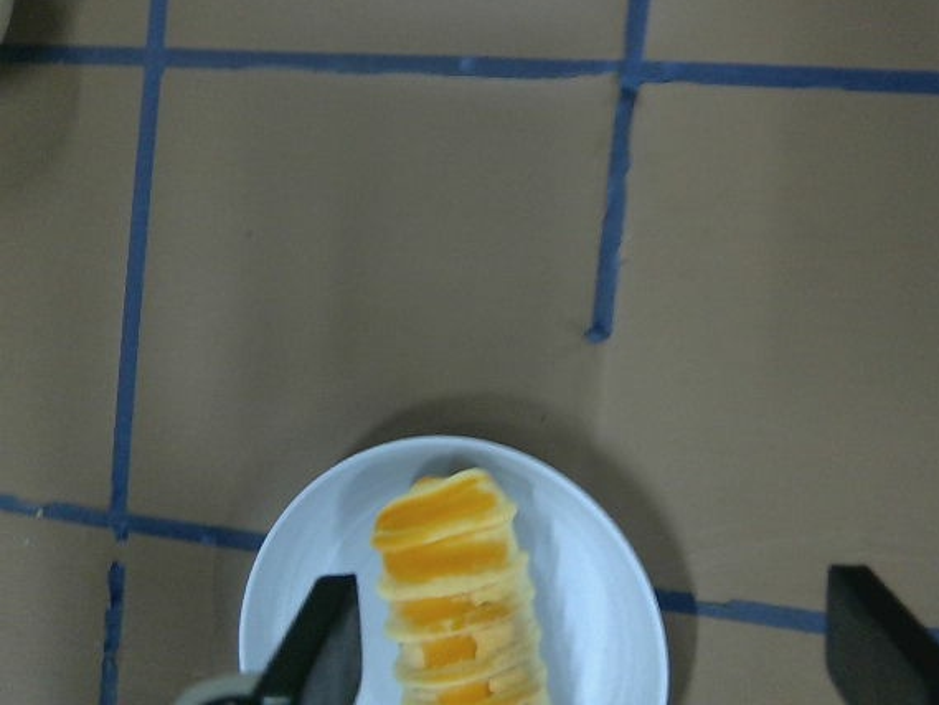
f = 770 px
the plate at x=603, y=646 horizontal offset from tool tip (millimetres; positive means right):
+21
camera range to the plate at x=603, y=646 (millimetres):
355
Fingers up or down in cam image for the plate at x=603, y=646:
down
